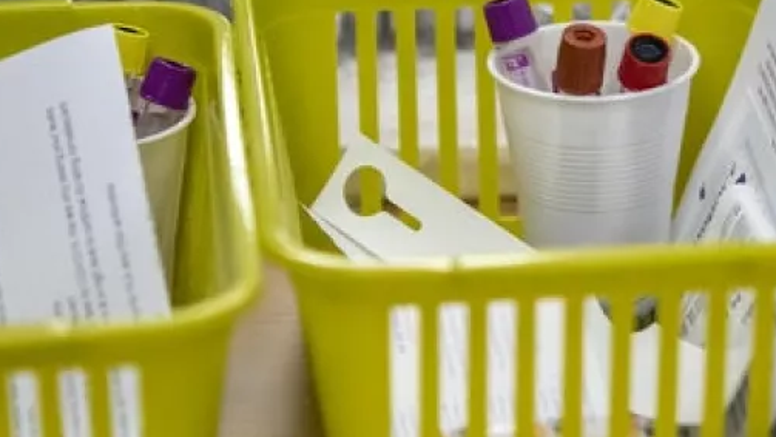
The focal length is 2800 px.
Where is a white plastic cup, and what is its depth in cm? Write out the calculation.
Position in the image: (596, 149)
Opposite edges: (577, 244), (620, 22)
Size in the image = √((620 - 577)² + (244 - 22)²) = 226 px
True size ≈ 7.6 cm
Depth = focal length × true size / size in the image = 2800 × 7.6 / 226 = 94.2 cm
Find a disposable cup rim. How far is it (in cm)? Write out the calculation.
Position in the image: (599, 99)
Opposite edges: (491, 77), (699, 70)
Size in the image = √((699 - 491)² + (77 - 70)²) = 208 px
True size ≈ 7.0 cm
Depth = focal length × true size / size in the image = 2800 × 7.0 / 208 = 94.2 cm
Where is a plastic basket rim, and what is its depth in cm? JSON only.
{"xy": [480, 266], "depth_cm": 81.3}
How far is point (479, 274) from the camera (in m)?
0.813
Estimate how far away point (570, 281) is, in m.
0.821
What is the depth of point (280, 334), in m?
0.975
